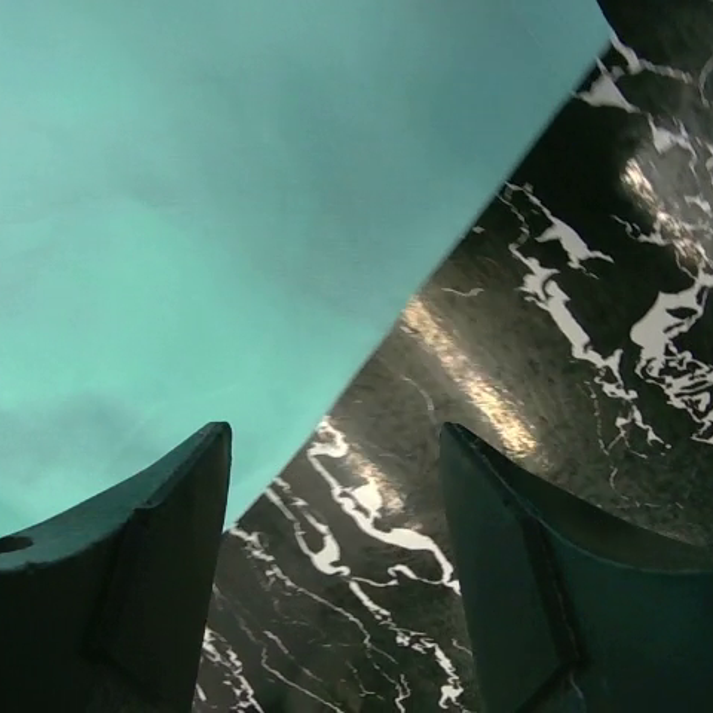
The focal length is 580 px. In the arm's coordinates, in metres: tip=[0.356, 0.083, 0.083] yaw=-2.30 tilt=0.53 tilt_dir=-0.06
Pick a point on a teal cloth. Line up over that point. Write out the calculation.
Teal cloth: at (150, 219)
Spot straight below the gripper: (407, 329)
Offset right in the image ≈ -0.091 m
Offset up in the image ≈ 0.038 m
Image right, in the arm's axes = (cos(yaw), sin(yaw)) = (cos(-2.30), sin(-2.30)) = (-0.666, -0.746)
Image up, in the arm's axes = (-sin(yaw), cos(yaw)) = (0.746, -0.666)
Move = offset right * image right + offset up * image up = -0.091 * (-0.666, -0.746) + 0.038 * (0.746, -0.666) = (0.089, 0.043) m
New position = tip + move = (0.356, 0.083) + (0.089, 0.043) = (0.445, 0.126) m
Length of the move = sqrt(0.089^2 + 0.043^2) = 0.099 m
Lined up already (within 0.02 m)? 0.099 >= 0.02, so no
